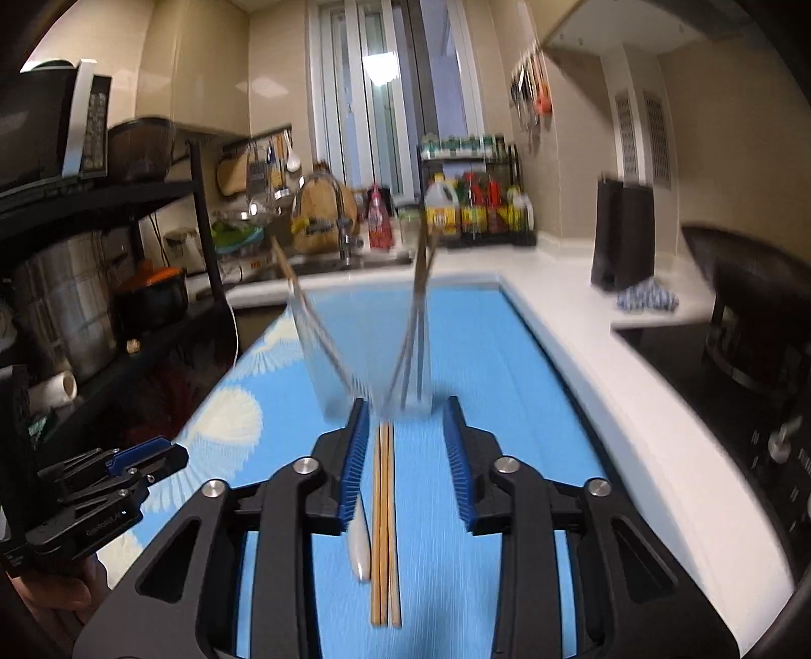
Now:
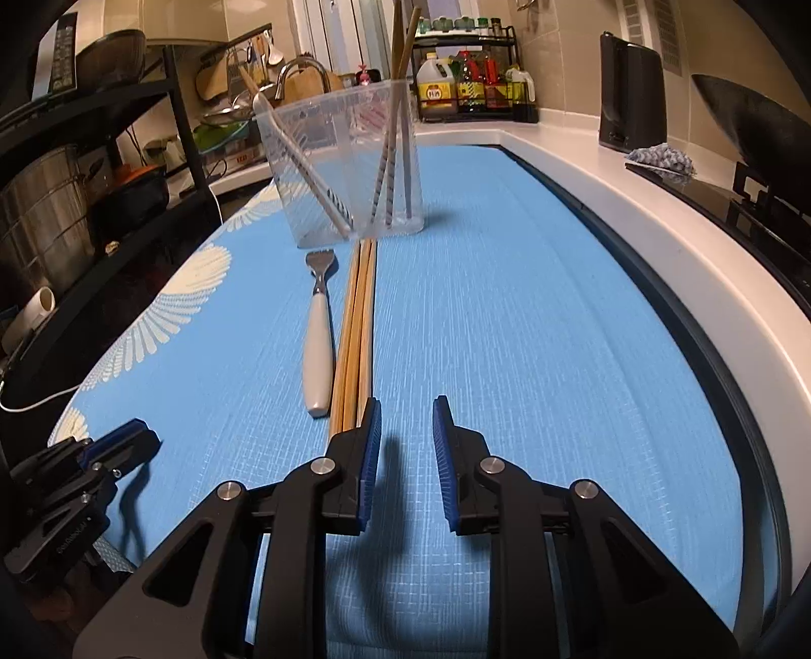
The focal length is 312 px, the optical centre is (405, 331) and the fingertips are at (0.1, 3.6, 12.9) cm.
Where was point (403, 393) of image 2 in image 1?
[419, 570]
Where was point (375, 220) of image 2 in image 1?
[391, 400]
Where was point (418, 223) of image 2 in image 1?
[427, 405]
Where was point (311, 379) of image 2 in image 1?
[355, 554]
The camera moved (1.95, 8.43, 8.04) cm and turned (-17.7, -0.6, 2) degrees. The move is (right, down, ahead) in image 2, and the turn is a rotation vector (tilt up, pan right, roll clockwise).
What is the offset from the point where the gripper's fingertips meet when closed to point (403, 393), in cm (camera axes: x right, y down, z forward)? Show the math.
Match in image 1: (419, 570)
Lens distortion: too large to triangulate
Depth by eye ~ 15.7 cm
Right of the camera = (x - centre x) * depth / focal length = (403 - 405) * 15.7 / 312 = -0.1 cm
Down from the camera = (y - centre y) * depth / focal length = (393 - 331) * 15.7 / 312 = 3.1 cm
Offset = (right, down, depth) - fingertips = (-0.1, 3.1, 15.7) - (0.1, 3.6, 12.9) = (-0.2, -0.5, 2.8) cm
Between the fingers? no
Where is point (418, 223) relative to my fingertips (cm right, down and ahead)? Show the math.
Match in image 1: (427, 405)
Lens distortion: too large to triangulate
Depth by eye ~ 29.8 cm
Right of the camera ~ 1.3 cm
Down from the camera ~ -10.8 cm
Offset = (right, down, depth) - fingertips = (1.3, -10.8, 29.8) - (0.1, 3.6, 12.9) = (1.2, -14.4, 16.9) cm
Between the fingers? no
